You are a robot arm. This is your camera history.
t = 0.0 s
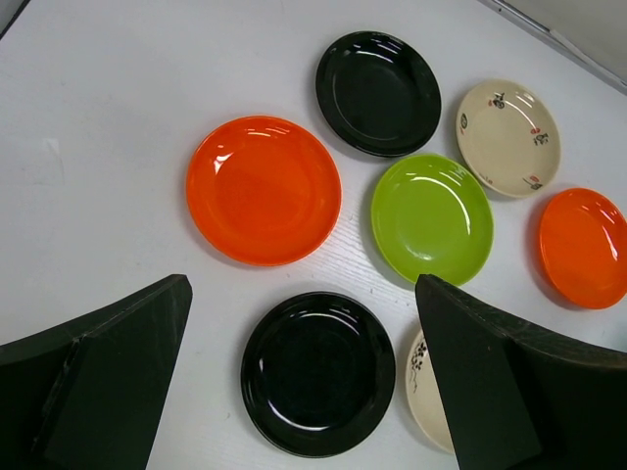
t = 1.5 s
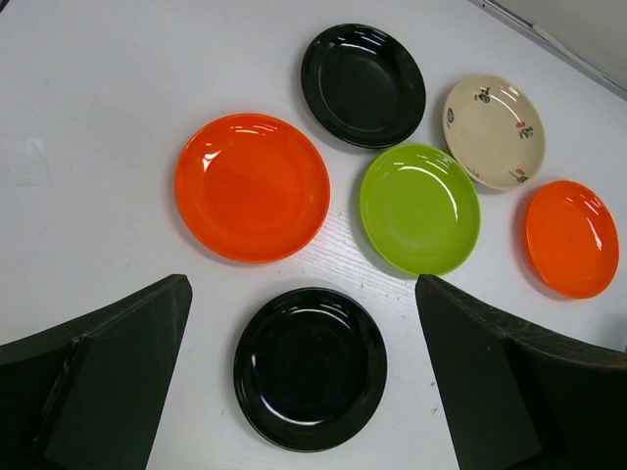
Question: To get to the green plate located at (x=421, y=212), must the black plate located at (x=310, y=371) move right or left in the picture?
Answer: Right

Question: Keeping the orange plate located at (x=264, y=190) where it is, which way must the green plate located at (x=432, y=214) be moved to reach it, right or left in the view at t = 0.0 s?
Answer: Left

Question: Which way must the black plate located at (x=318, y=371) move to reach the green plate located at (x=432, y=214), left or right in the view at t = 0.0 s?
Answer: Right

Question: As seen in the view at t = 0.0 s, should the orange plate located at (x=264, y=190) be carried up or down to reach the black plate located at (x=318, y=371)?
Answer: Down

